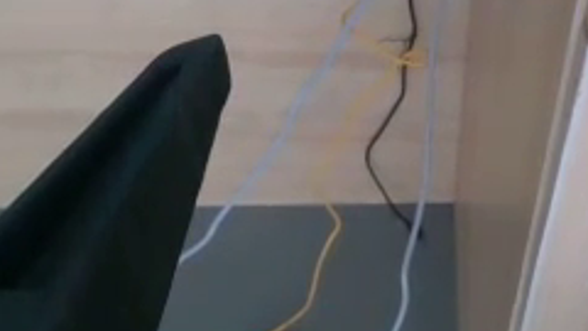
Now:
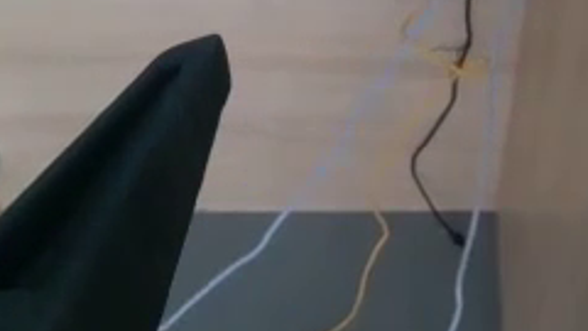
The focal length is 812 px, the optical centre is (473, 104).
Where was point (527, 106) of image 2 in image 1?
[469, 95]
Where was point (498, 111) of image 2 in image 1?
[448, 102]
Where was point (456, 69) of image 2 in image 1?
[403, 61]
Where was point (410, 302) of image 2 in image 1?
[364, 294]
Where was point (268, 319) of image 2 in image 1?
[221, 312]
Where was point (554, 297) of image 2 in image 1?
[487, 283]
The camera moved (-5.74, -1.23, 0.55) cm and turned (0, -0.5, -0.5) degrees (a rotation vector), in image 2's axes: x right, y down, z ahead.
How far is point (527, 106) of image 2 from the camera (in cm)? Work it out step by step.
Match in image 1: (469, 95)
Lens distortion: small
With the camera's turn undone = (469, 95) rotated by (0, 0.5, 0.5) degrees = (476, 95)
Shift in x = 476 − 527 = -51 px
Pixels from centre = 476 − 473 = 3 px
Depth = (focal length × move right − pixels from centre × move ahead) ÷ shift = (812 × (-5.74) − 3 × 0.55) ÷ (-51) = (-4660.88 − 1.65) ÷ (-51) = -4662.53 ÷ (-51) = 91.4 cm
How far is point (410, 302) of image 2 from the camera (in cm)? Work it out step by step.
Match in image 1: (364, 294)
Lens distortion: small
With the camera's turn undone = (364, 294) rotated by (0, 0.5, 0.5) degrees = (370, 293)
Shift in x = 370 − 410 = -40 px
Pixels from centre = 370 − 473 = -103 px
Depth = (focal length × move right − pixels from centre × move ahead) ÷ shift = (812 × (-5.74) − (-103) × 0.55) ÷ (-40) = (-4660.88 − (-56.65)) ÷ (-40) = -4604.23 ÷ (-40) = 115.1 cm
